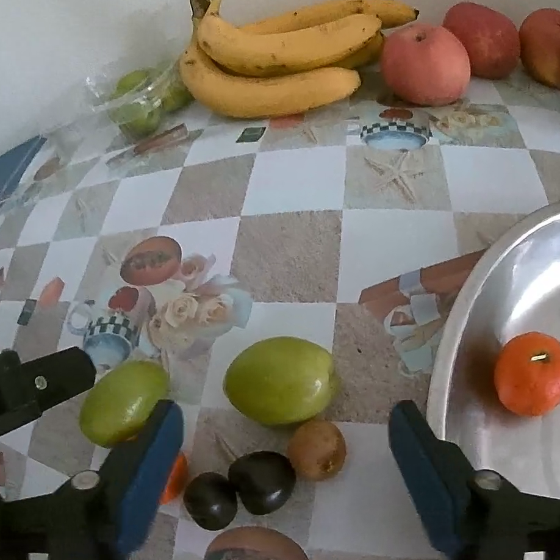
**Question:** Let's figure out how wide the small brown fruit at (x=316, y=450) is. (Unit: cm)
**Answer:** approximately 2cm

